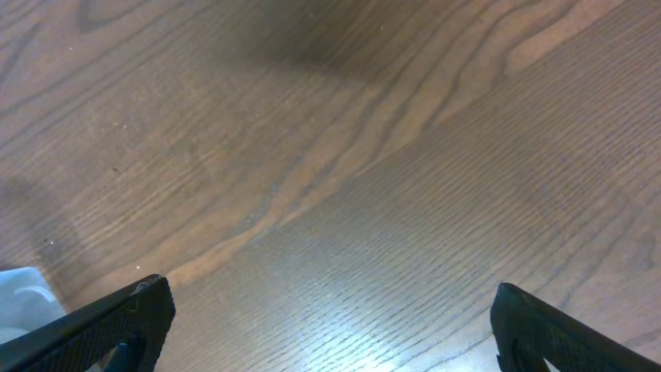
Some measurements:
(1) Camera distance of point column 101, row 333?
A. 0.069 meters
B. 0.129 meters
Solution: A
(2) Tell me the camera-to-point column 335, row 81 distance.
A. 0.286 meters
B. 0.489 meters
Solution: A
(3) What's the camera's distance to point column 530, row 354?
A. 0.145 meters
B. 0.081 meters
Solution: B
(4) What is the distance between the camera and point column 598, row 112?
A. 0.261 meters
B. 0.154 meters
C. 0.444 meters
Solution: A
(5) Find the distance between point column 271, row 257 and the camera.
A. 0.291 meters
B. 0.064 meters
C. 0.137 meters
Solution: A
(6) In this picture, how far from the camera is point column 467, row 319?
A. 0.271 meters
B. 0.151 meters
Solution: A
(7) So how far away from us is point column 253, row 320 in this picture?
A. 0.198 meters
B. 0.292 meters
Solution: B
